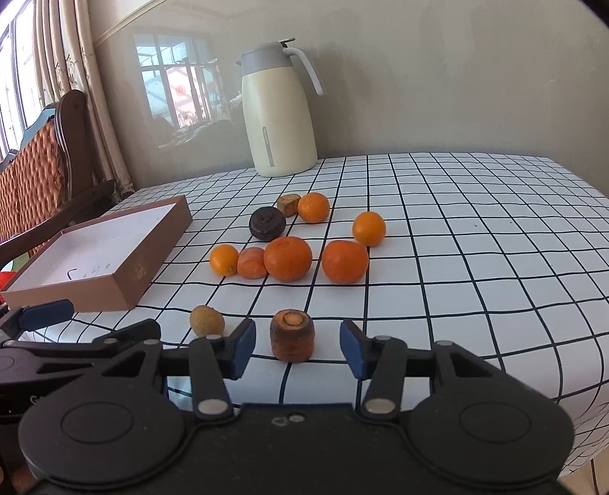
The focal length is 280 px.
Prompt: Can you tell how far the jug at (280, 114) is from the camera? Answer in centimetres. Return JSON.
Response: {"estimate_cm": 47.9}

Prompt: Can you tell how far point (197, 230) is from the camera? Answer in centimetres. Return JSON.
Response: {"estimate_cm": 40.3}

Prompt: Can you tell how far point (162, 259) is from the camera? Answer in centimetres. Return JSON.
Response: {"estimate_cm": 33.4}

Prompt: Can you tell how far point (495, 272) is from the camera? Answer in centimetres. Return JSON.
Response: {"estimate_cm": 20.9}

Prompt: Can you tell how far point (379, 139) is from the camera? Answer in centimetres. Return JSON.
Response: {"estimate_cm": 58.3}

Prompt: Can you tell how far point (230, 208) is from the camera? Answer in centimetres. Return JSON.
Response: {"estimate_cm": 45.1}

